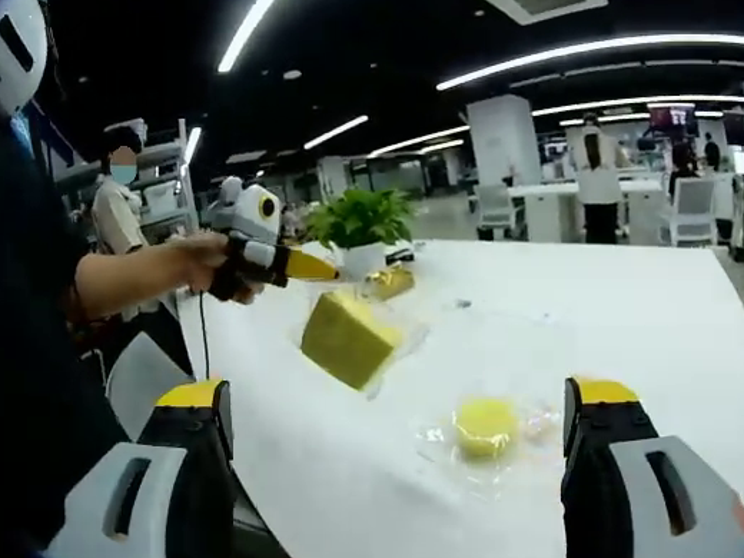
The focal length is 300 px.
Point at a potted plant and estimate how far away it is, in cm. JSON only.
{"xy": [362, 221], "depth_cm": 96.9}
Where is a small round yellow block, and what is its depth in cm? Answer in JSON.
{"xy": [487, 421], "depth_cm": 29.5}
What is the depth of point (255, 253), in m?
0.282
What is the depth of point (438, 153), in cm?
554.8
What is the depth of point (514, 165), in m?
4.871
